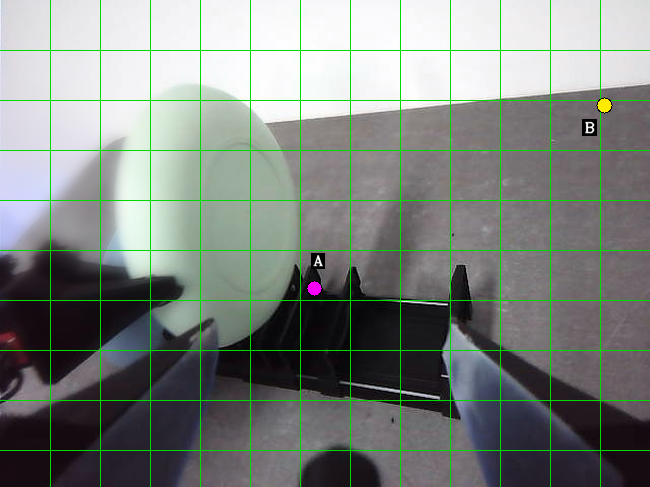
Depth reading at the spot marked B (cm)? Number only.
64.6
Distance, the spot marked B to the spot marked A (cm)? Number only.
49.0
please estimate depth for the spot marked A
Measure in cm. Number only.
51.3
